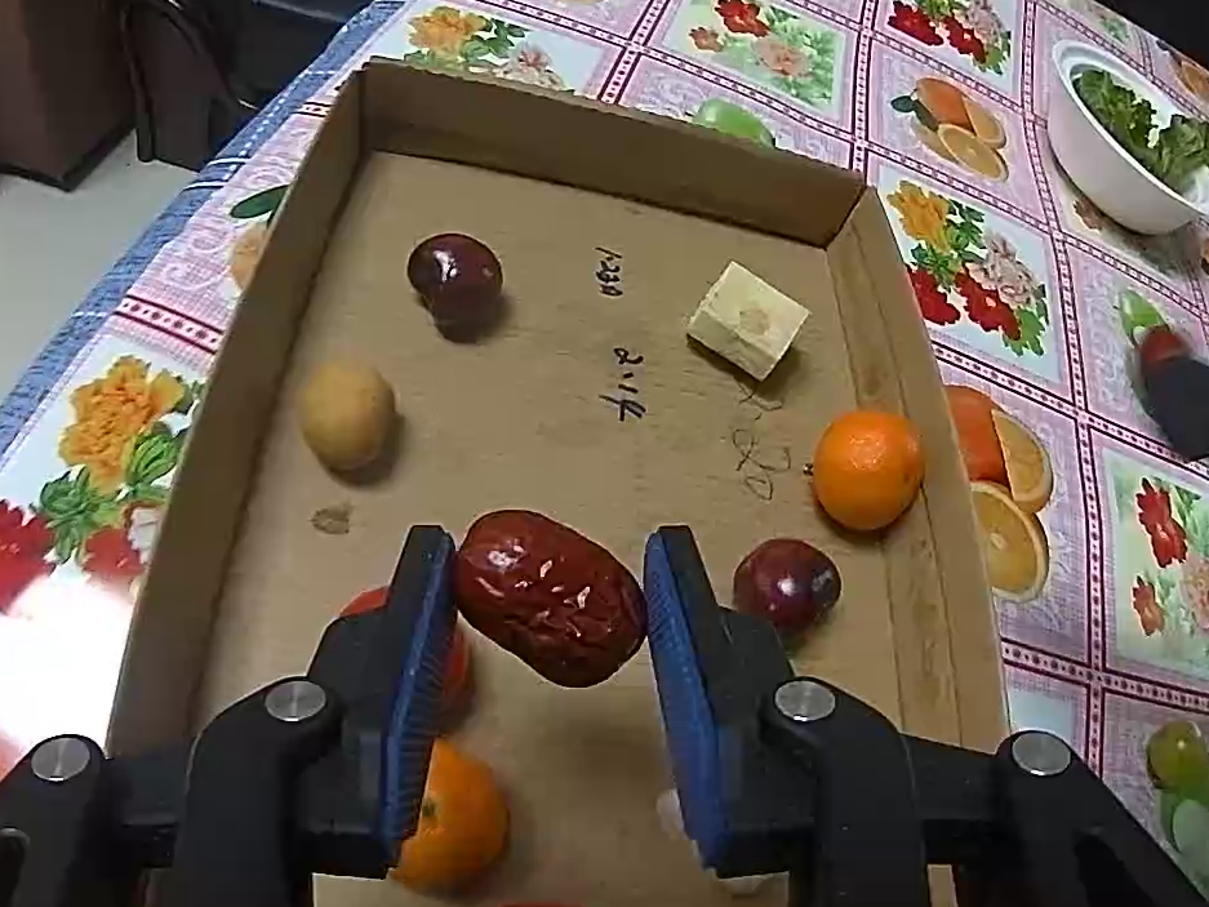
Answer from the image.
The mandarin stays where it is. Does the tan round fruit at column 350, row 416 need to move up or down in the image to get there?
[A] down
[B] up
[A] down
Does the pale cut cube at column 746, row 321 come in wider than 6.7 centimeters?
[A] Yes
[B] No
[B] No
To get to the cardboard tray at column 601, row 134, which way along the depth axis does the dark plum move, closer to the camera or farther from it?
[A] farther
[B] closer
[A] farther
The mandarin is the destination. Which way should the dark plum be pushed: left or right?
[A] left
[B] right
[A] left
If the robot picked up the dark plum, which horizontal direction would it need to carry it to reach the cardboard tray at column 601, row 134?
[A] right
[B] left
[B] left
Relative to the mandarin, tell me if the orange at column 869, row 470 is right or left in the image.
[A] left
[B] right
[B] right
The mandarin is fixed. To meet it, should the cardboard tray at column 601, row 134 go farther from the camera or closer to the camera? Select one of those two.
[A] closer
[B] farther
[A] closer
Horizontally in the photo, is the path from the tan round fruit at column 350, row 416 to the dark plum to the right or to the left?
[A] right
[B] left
[A] right
